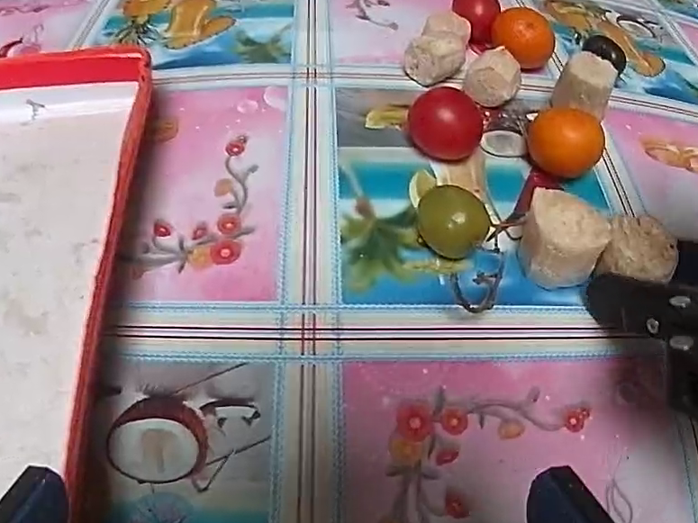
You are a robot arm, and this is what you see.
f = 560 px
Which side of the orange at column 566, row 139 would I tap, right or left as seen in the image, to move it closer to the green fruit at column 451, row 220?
right
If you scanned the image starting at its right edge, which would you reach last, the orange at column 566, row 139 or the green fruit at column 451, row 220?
the green fruit
